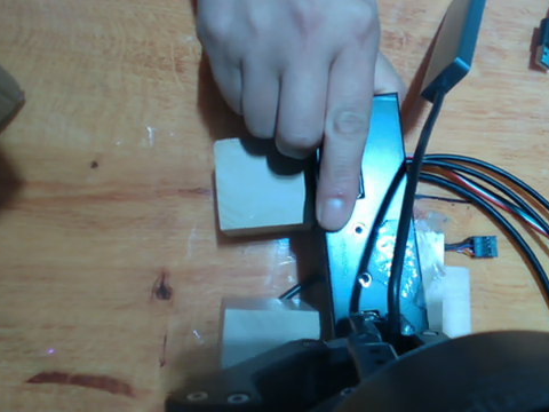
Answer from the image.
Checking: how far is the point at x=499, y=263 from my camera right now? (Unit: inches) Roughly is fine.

12

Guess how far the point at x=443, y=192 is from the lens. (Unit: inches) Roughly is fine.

13

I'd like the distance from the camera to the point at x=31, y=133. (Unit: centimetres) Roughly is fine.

32

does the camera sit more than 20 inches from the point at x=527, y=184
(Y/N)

N

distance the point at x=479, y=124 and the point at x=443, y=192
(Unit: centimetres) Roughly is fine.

5

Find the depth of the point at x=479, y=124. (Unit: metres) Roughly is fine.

0.32

